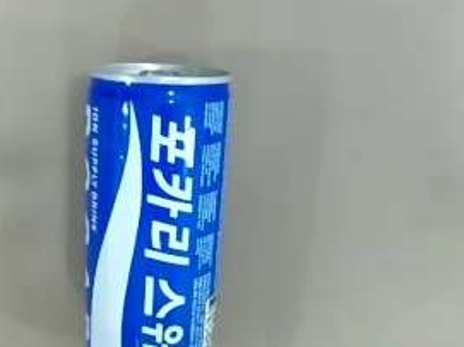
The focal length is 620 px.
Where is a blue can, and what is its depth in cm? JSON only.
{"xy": [154, 117], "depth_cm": 19.9}
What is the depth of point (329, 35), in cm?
23.7
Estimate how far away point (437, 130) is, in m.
0.25
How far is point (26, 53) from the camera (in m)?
0.24
